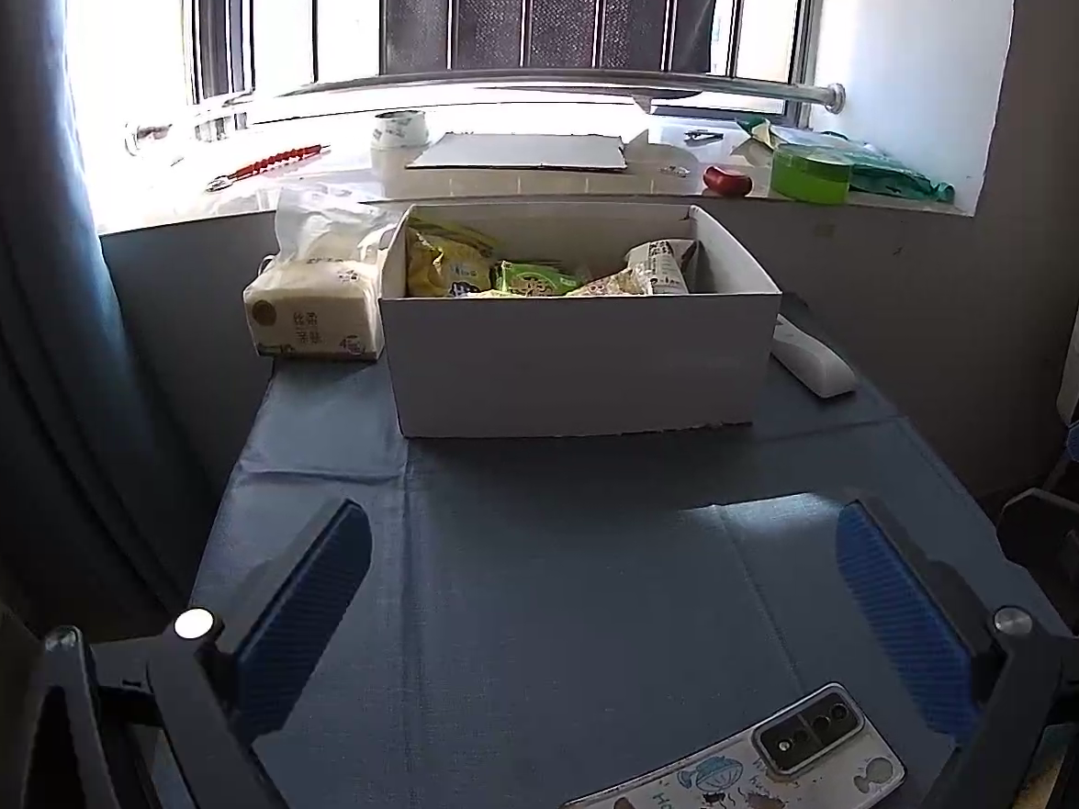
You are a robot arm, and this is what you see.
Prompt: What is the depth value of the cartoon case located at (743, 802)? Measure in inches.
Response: about 7 in

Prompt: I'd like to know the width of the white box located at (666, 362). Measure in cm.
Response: about 27 cm

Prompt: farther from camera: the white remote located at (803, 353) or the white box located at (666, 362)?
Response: the white remote

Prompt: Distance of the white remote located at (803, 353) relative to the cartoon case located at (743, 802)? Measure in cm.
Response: about 39 cm

